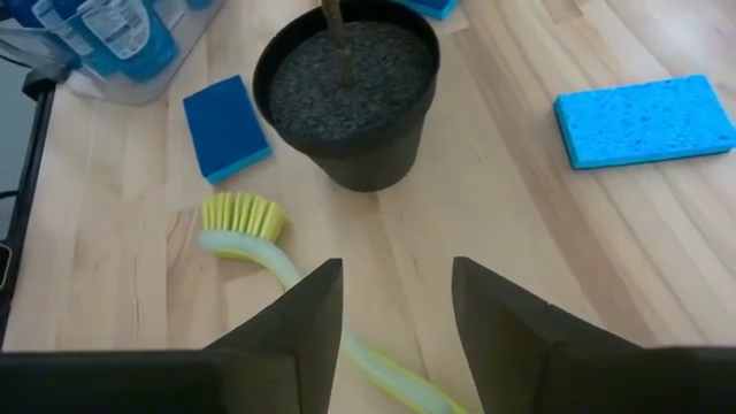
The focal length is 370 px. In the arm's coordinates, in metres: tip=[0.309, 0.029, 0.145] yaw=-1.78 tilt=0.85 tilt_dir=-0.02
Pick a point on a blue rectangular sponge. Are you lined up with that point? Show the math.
Blue rectangular sponge: at (231, 145)
Where the gripper would land if lowered vertically: (430, 342)
Offset right in the image ~ -0.165 m
Offset up in the image ~ 0.169 m
Image right, in the arm's axes = (cos(yaw), sin(yaw)) = (cos(-1.78), sin(-1.78)) = (-0.208, -0.978)
Image up, in the arm's axes = (-sin(yaw), cos(yaw)) = (0.978, -0.208)
Move = offset right * image right + offset up * image up = -0.165 * (-0.208, -0.978) + 0.169 * (0.978, -0.208) = (0.200, 0.126) m
Target = tip + move = (0.309, 0.029) + (0.200, 0.126) = (0.509, 0.155) m
Length of the move = sqrt(0.200**2 + 0.126**2) = 0.236 m
Lined up (within 0.02 m)? 0.236 >= 0.02, so no
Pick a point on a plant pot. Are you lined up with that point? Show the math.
Plant pot: at (366, 160)
Where the gripper would land if lowered vertically: (430, 342)
Offset right in the image ~ -0.030 m
Offset up in the image ~ 0.102 m
Image right, in the arm's axes = (cos(yaw), sin(yaw)) = (cos(-1.78), sin(-1.78)) = (-0.208, -0.978)
Image up, in the arm's axes = (-sin(yaw), cos(yaw)) = (0.978, -0.208)
Move = offset right * image right + offset up * image up = -0.030 * (-0.208, -0.978) + 0.102 * (0.978, -0.208) = (0.106, 0.008) m
Target = tip + move = (0.309, 0.029) + (0.106, 0.008) = (0.415, 0.037) m
Length of the move = sqrt(0.106**2 + 0.008**2) = 0.106 m
Lined up (within 0.02 m)? 0.106 >= 0.02, so no
